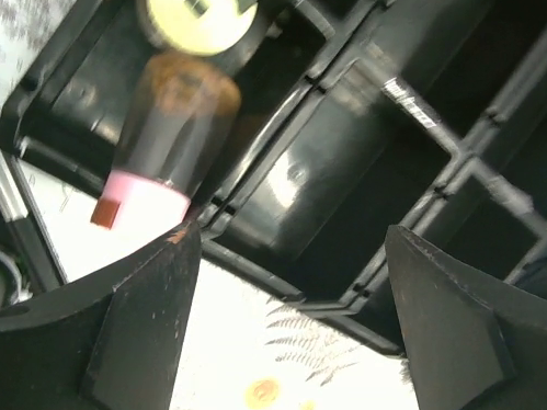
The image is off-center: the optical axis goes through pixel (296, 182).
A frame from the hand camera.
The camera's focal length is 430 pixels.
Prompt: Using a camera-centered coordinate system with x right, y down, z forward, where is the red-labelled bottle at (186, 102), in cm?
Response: (-6.3, -4.6, 24.7)

